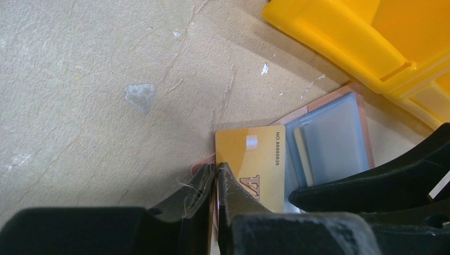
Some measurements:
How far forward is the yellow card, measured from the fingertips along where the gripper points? 17 mm
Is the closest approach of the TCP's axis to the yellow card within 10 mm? no
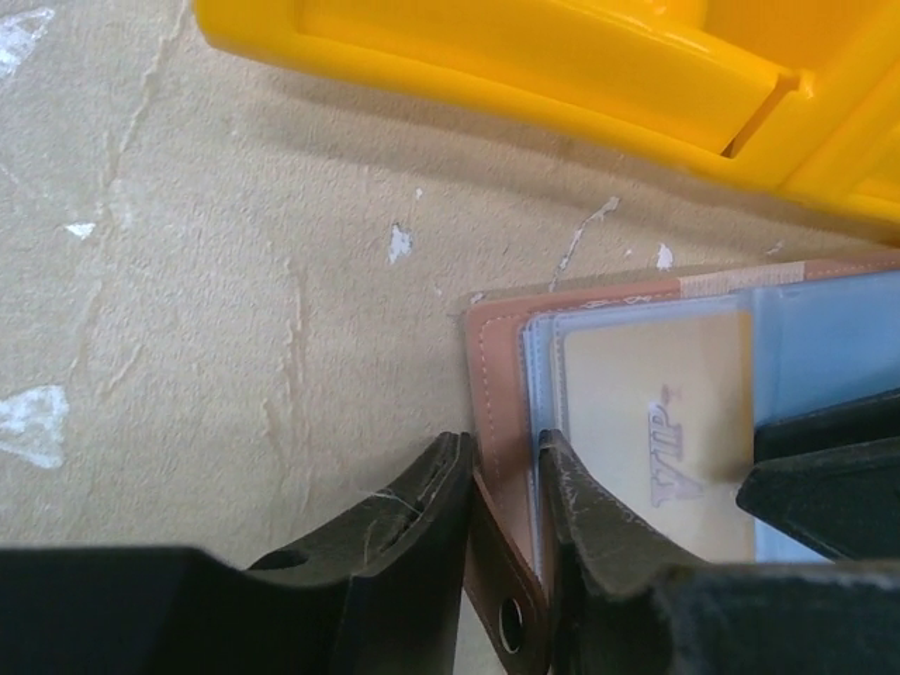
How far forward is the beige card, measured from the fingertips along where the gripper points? 20 mm
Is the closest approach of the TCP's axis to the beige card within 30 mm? no
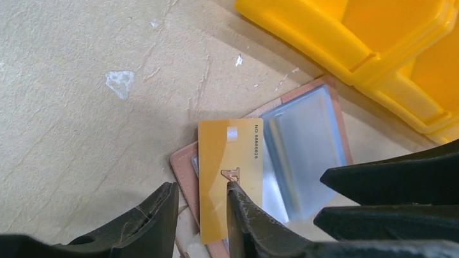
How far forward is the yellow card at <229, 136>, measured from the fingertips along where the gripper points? 50 mm
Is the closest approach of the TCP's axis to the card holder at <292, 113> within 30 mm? no
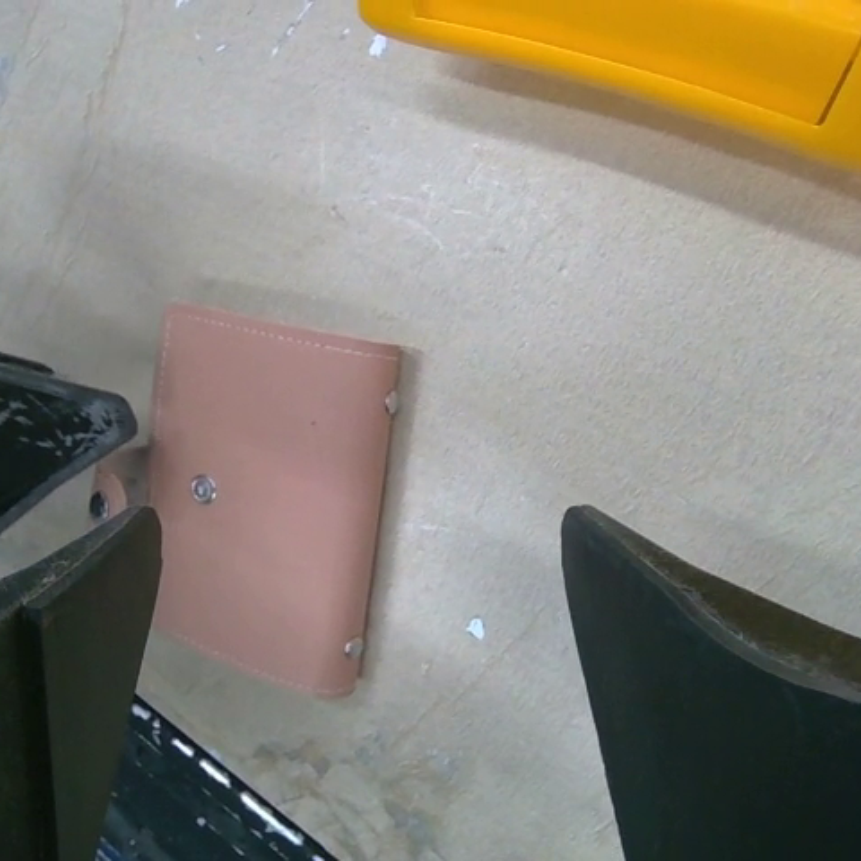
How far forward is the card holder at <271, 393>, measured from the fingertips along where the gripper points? 67 mm
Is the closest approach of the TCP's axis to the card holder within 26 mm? no
